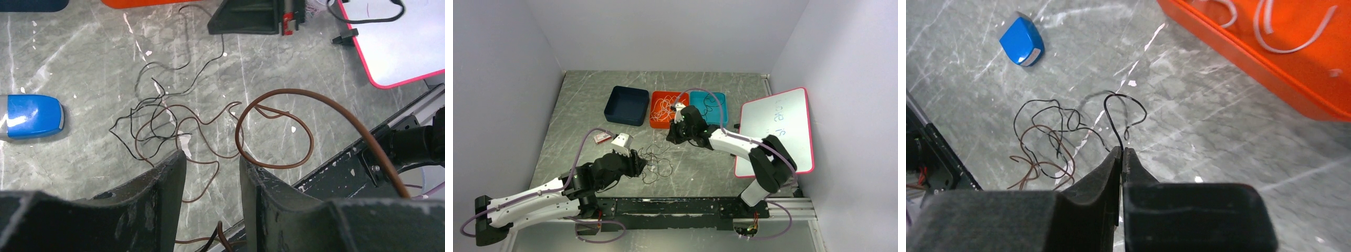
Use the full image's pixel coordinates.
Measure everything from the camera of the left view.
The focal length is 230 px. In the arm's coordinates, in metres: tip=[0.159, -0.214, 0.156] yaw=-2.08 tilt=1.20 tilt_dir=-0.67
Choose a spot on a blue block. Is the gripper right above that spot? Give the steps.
Blue block: at (31, 115)
Where the gripper would land: (170, 171)
Gap right in the image ≈ -0.146 m
Gap up in the image ≈ 0.048 m
Image right, in the arm's axes = (cos(yaw), sin(yaw)) = (cos(-2.08), sin(-2.08)) = (-0.487, -0.873)
Image up, in the arm's axes = (-sin(yaw), cos(yaw)) = (0.873, -0.487)
Move = gap right × image right + gap up × image up = -0.146 × (-0.487, -0.873) + 0.048 × (0.873, -0.487) = (0.113, 0.104) m
Target = tip + move = (0.159, -0.214) + (0.113, 0.104) = (0.272, -0.110) m
Length of the move = √(0.113² + 0.104²) = 0.154 m
Lined up (within 0.02 m)? 0.154 ≥ 0.02, so no
